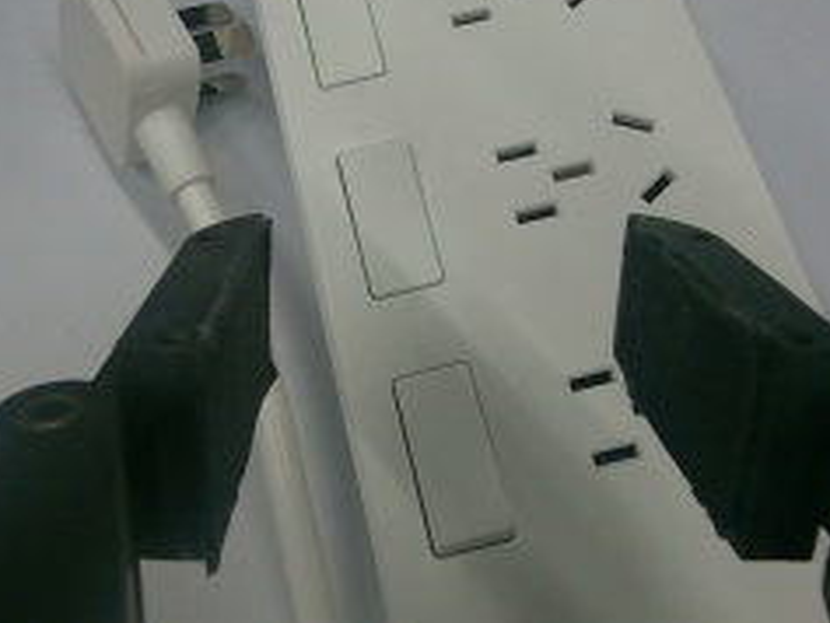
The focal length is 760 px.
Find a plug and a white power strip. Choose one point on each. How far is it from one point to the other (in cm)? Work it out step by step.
Plug: pixel (138, 43), depth ≈ 14.5 cm
White power strip: pixel (506, 110), depth ≈ 14.6 cm
Difference in the image plane ≈ 7.2 cm
Depth difference = 14.6 − 14.5 = 0.1 cm
Straight-line distance = √(difference in the image plane² + depth difference²) = √(7.2² + 0.1²) = 7.2 cm
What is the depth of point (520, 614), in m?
0.12
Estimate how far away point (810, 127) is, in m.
0.17
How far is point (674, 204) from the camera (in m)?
0.14
